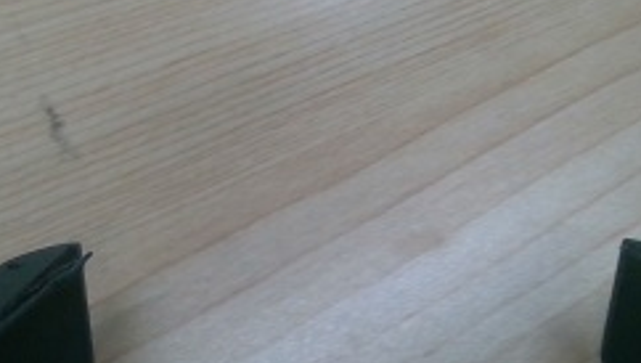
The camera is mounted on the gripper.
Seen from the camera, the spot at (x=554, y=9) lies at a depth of 0.144 m.
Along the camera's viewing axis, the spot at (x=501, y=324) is 0.103 m out.
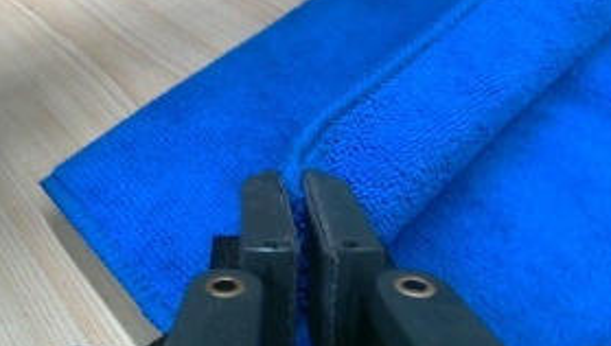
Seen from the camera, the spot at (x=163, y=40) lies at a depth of 0.210 m.
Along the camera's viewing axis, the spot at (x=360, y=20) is 0.208 m out.
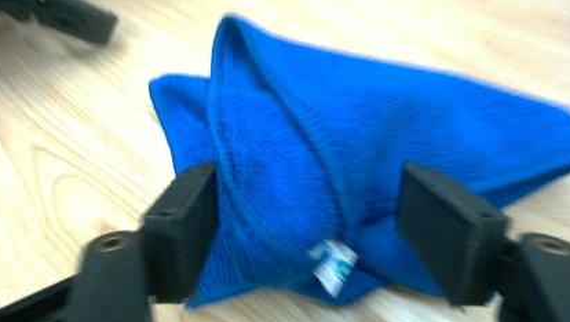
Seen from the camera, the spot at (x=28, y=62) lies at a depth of 0.203 m.
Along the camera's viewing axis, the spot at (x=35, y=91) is 0.189 m out.
